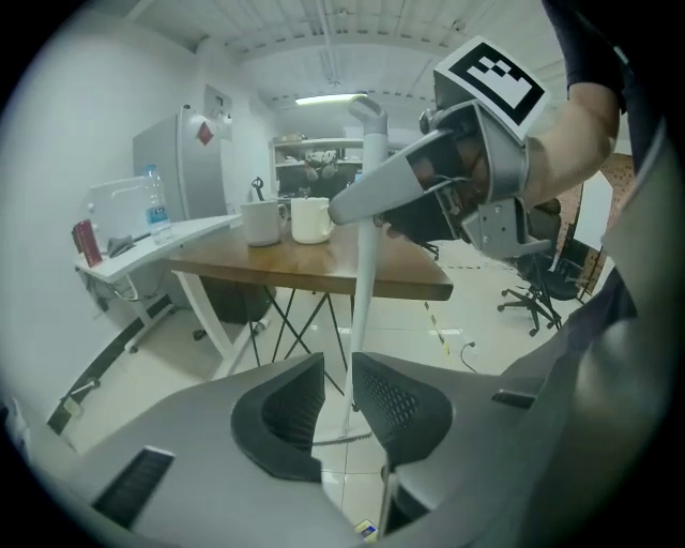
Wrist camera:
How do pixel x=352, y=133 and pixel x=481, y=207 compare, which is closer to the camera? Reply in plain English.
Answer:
Of pixel x=481, y=207 and pixel x=352, y=133, the one nearer the lens is pixel x=481, y=207.
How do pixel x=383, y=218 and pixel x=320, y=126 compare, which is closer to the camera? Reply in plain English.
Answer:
Of pixel x=320, y=126 and pixel x=383, y=218, the one nearer the lens is pixel x=383, y=218.
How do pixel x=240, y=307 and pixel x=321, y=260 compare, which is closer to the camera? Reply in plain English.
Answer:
Of pixel x=321, y=260 and pixel x=240, y=307, the one nearer the lens is pixel x=321, y=260.
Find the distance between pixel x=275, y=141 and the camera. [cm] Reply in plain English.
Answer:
The distance between the lens and pixel x=275, y=141 is 262.7 centimetres.
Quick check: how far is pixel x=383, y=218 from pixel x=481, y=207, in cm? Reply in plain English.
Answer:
Going straight from pixel x=383, y=218 to pixel x=481, y=207 covers 8.1 centimetres.
